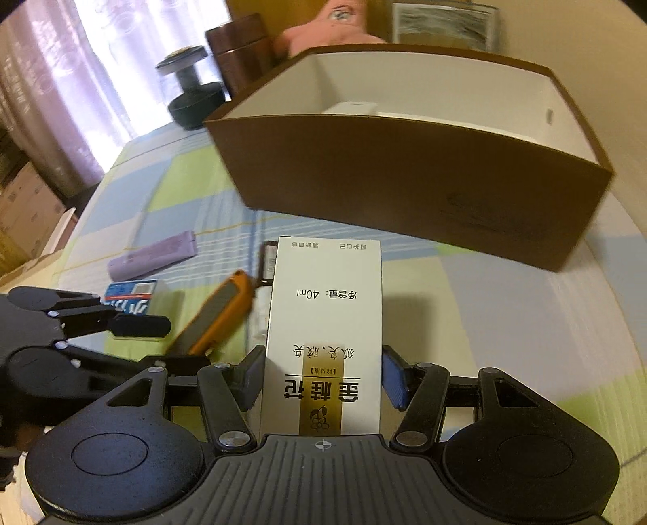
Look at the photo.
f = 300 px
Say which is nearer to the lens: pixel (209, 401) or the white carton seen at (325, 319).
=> Pretty sure it's pixel (209, 401).
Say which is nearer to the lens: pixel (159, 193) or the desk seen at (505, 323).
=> Pretty sure it's the desk seen at (505, 323).
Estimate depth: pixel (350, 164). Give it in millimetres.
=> Depth: 224 mm.
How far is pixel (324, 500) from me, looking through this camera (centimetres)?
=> 4.1 cm, roughly.
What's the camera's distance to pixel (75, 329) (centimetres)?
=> It's about 15.2 cm away.
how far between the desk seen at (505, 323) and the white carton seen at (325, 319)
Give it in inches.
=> Approximately 6.2 in.
